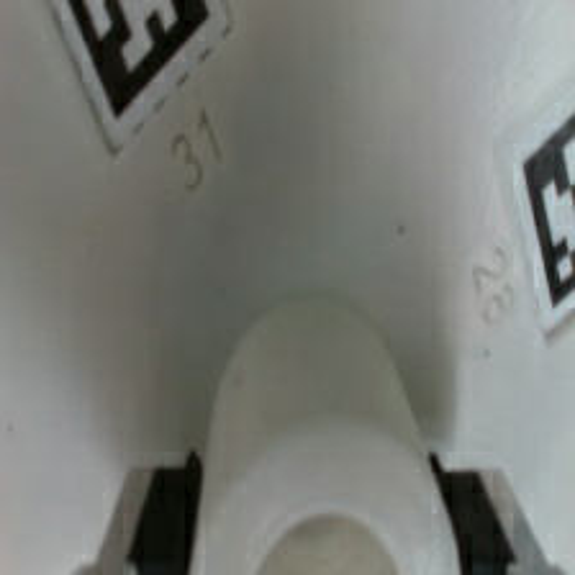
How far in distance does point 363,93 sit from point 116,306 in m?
0.058

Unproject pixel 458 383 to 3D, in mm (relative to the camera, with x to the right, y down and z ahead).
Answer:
(40, 14, 99)

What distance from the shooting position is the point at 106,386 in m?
0.091

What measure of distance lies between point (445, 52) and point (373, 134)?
18 millimetres

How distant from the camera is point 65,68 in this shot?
0.079m

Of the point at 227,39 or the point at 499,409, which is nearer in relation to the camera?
the point at 227,39

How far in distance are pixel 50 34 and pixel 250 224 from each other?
4.3 centimetres

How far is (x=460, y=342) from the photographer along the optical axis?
97 mm

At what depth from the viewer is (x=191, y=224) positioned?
86 millimetres

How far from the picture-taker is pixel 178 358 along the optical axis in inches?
3.58

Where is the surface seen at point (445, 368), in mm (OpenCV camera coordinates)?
(37, 12, 98)

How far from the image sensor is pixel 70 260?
8.5 cm

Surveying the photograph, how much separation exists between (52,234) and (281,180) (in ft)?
0.156

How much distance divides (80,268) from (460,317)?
0.279 feet

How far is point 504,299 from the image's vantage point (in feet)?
0.320

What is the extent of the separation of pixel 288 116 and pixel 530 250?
63 mm

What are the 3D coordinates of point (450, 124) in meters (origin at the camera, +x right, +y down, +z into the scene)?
(0.034, -0.019, 0.088)

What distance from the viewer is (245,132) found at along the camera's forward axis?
0.276 ft

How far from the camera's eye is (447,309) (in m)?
0.095
